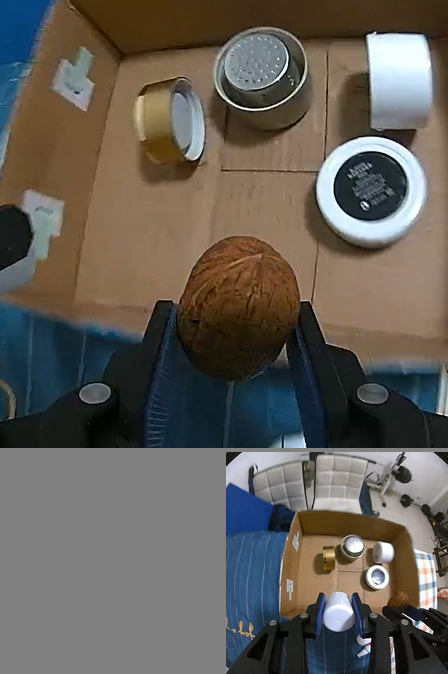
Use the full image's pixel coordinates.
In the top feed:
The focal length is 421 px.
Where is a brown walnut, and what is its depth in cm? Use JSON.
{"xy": [238, 306], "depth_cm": 11.0}
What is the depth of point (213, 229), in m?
0.310
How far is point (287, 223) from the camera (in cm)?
29.5
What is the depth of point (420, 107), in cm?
23.4
